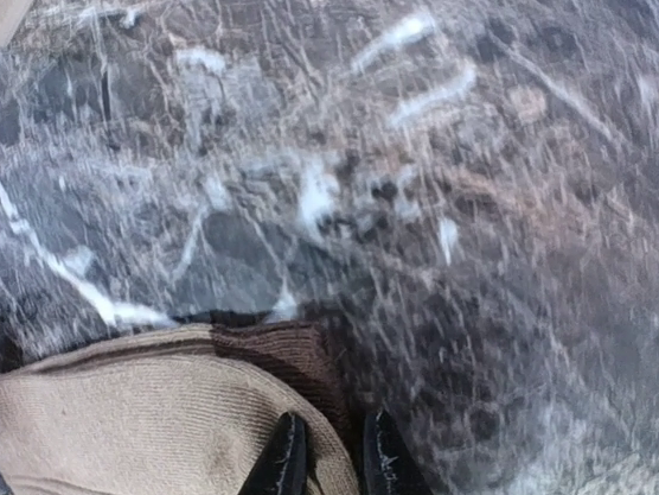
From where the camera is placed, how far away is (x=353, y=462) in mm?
88

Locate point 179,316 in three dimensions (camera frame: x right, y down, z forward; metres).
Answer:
(-0.039, 0.018, 0.101)

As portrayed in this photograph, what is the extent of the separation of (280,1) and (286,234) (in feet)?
0.191

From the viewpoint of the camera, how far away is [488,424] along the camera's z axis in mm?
90

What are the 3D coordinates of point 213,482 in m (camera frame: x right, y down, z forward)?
(-0.031, 0.062, 0.093)

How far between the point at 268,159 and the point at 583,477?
122mm

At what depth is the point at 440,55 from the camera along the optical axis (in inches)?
3.27

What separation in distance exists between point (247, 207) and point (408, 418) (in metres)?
0.065

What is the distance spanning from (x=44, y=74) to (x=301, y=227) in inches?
4.02

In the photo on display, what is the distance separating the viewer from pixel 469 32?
81mm

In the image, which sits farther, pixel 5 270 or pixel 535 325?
pixel 5 270

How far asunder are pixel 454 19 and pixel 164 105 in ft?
0.248

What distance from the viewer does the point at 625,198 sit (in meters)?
0.079

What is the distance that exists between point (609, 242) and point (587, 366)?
0.031 meters

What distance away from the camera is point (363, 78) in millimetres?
87

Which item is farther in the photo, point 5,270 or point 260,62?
point 5,270

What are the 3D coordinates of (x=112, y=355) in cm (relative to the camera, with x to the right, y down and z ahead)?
(-6.4, 3.2, 10.5)

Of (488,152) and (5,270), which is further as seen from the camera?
(5,270)

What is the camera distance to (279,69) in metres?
0.090

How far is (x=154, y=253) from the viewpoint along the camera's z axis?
101 mm

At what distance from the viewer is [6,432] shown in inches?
4.32
